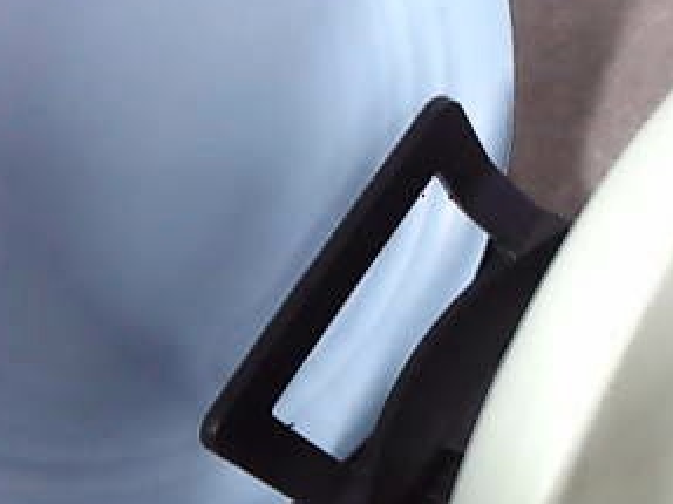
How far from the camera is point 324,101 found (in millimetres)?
292

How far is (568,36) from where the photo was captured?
36.1cm

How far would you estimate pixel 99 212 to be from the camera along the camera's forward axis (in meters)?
0.26

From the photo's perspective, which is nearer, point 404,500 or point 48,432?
point 48,432

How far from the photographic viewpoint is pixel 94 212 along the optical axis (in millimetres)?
263

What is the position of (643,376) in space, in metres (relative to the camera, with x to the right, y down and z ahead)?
(0.038, 0.015, 0.128)

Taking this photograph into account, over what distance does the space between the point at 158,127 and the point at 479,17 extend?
91 mm

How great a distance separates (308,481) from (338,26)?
12.0 cm

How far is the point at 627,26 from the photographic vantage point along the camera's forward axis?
354 millimetres

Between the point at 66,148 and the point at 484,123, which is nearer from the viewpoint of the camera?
the point at 66,148

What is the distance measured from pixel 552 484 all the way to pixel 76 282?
7.19 inches

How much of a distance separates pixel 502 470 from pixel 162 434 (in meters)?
0.19

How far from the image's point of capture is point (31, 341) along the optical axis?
25.7 cm

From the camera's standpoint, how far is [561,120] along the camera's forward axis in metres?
0.35

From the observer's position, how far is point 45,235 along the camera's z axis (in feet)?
0.84

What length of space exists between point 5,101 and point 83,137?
2.0 centimetres

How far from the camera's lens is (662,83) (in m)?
0.34

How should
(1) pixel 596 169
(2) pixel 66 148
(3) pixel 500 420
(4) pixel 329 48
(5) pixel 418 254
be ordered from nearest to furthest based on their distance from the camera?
(3) pixel 500 420 → (2) pixel 66 148 → (4) pixel 329 48 → (5) pixel 418 254 → (1) pixel 596 169

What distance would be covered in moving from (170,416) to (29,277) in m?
0.05

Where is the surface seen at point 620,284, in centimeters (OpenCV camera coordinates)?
(2.8, 0.3, 10.3)

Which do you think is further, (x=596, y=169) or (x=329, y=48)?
(x=596, y=169)

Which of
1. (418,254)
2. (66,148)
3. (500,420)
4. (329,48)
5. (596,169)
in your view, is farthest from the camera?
(596,169)

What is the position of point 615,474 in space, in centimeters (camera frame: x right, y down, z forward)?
(3.5, 2.8, 12.9)
